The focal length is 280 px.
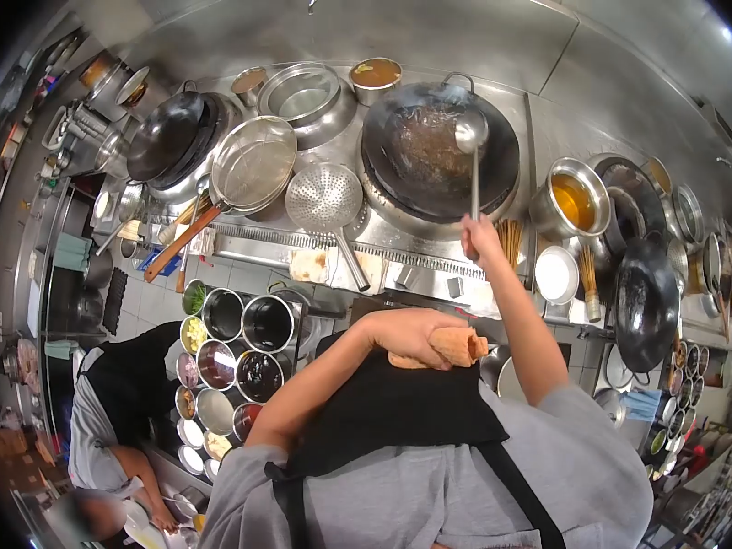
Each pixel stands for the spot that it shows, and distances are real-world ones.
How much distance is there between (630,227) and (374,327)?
1283 mm

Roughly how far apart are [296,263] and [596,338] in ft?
5.941

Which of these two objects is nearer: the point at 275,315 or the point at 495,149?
the point at 495,149

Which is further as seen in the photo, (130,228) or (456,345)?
(130,228)

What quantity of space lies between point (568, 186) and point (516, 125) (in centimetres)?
40.2

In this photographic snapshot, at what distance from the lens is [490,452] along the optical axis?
0.190m

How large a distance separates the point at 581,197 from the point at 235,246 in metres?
1.166

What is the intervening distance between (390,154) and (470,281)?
43.7cm

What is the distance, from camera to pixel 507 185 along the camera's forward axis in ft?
2.465

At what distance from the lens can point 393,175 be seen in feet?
2.278

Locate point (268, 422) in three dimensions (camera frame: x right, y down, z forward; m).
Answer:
(-0.141, 0.209, 0.343)

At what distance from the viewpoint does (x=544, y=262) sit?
2.306ft

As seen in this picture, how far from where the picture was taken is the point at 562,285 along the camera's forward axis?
0.708 m

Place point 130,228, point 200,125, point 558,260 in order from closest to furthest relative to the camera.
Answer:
point 558,260
point 200,125
point 130,228

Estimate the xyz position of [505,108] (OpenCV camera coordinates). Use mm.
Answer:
(574, -699, 921)

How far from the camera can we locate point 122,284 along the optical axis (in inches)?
72.12

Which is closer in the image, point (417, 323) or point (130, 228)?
point (417, 323)

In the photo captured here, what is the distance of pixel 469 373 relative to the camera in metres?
0.336

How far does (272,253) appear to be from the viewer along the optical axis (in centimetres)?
90.4

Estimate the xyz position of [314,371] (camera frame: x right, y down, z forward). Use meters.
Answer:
(-0.072, 0.134, 0.371)

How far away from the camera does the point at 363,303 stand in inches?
64.06

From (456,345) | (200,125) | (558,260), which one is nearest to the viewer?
(456,345)

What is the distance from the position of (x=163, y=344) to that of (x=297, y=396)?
206.1 cm
